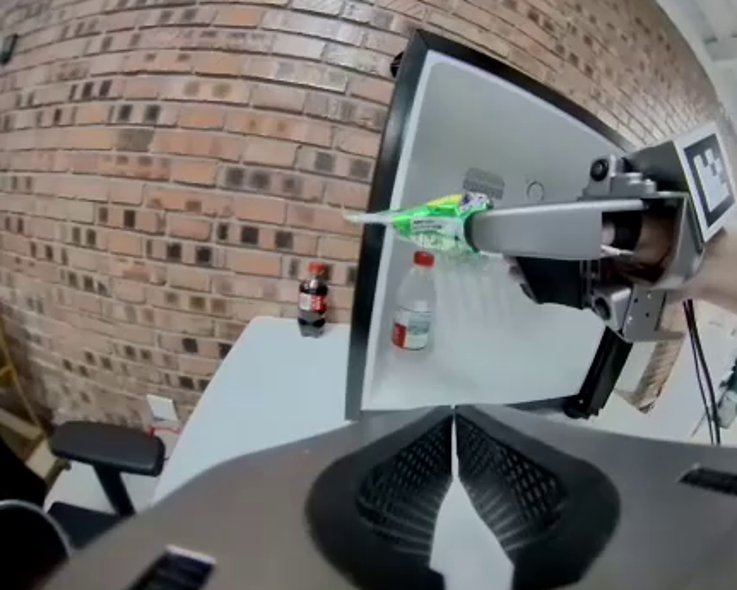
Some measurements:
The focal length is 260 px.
Please tell me the depth of the small cola bottle at (312, 296) as seen from the camera.
[a] 52.9 cm
[b] 15.2 cm
[c] 8.1 cm
[d] 28.3 cm
Answer: a
Please tell me the depth of the red cap at (423, 259) as seen from the camera.
[a] 37.1 cm
[b] 21.6 cm
[c] 12.6 cm
Answer: a
Please tell me the depth of the spot at (344, 202) as seen from the camera.
[a] 55.4 cm
[b] 32.9 cm
[c] 19.5 cm
[d] 11.6 cm
Answer: a
Please tell me the depth of the spot at (235, 100) as seen from the camera.
[a] 46.5 cm
[b] 26.7 cm
[c] 15.4 cm
[d] 8.8 cm
Answer: a
Please tell me the depth of the spot at (489, 240) as seen from the camera.
[a] 5.9 cm
[b] 12.5 cm
[c] 2.8 cm
Answer: b
Please tell me the depth of the spot at (325, 377) as seen from the camera.
[a] 62.8 cm
[b] 22.8 cm
[c] 31.9 cm
[d] 44.8 cm
Answer: d
I'd like the distance from the camera to the spot at (329, 402).
[a] 39.0 cm
[b] 79.1 cm
[c] 325.0 cm
[d] 160.3 cm
Answer: a
